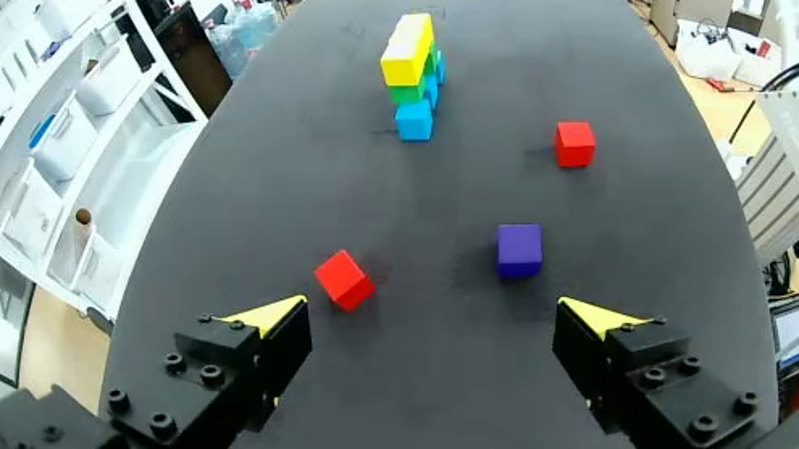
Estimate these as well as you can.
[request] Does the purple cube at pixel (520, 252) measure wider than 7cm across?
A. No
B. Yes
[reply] A
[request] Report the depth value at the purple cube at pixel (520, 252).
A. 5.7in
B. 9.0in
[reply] B
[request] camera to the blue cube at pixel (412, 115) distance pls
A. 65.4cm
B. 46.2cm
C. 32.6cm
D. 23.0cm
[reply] C
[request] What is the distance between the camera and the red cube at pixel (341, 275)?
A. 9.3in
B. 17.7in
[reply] A
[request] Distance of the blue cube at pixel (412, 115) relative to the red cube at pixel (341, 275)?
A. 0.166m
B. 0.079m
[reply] A
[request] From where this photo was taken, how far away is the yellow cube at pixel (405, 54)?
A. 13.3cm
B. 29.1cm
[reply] B
